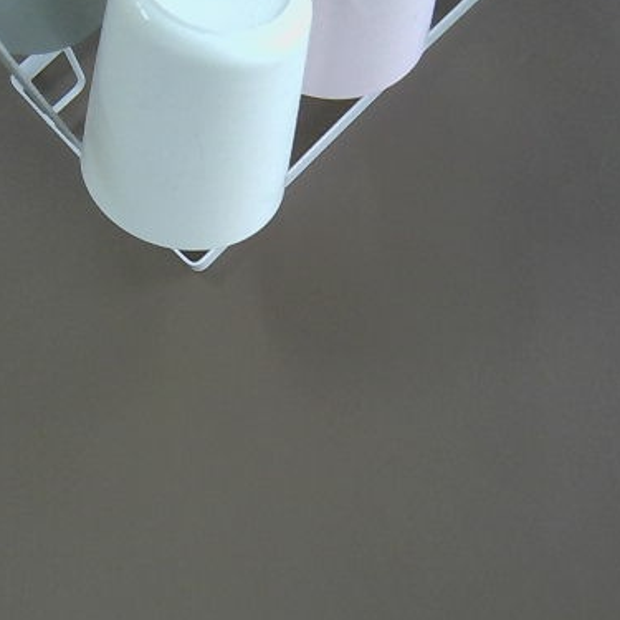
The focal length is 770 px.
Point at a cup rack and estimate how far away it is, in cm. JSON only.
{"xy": [318, 143], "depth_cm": 34.9}
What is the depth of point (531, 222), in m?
0.35
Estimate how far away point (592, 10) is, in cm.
35.7
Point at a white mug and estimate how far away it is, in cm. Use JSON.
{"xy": [200, 57], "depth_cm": 19.3}
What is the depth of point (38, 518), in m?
0.35
